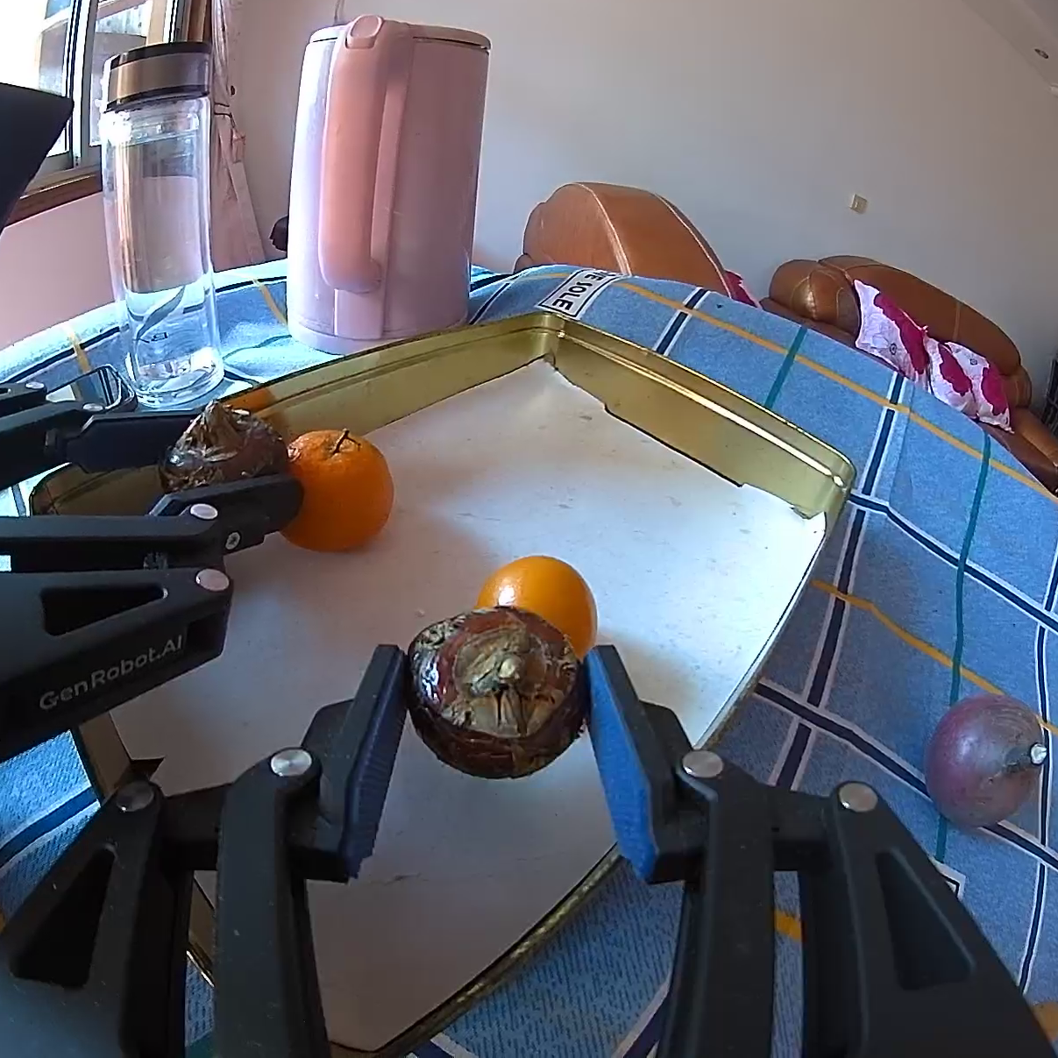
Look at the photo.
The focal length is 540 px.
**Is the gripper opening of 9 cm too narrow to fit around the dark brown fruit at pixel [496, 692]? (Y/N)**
N

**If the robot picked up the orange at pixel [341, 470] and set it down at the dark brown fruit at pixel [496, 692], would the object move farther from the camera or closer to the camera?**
closer

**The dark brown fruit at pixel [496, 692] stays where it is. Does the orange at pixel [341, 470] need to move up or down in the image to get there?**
down

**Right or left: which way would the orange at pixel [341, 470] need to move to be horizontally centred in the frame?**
right

